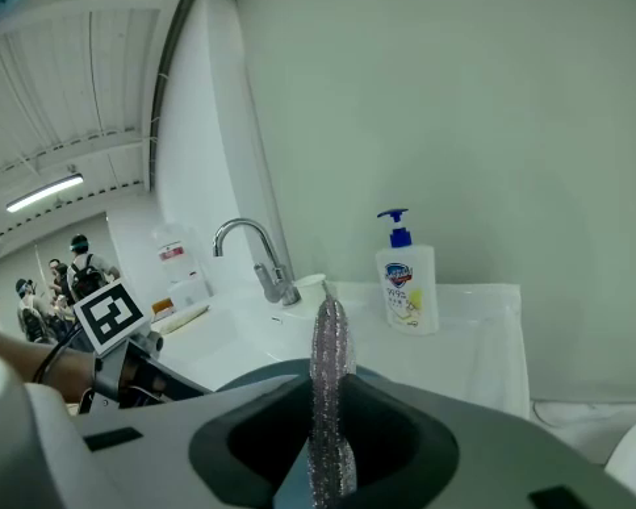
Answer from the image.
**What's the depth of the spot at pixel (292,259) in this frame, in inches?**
32.7

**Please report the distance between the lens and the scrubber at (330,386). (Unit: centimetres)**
8.9

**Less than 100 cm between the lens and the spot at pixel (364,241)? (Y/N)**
Y.

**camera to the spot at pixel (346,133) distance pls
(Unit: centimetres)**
50.9

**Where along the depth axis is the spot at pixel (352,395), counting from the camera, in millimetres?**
80

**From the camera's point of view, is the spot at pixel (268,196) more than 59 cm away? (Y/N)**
Y.

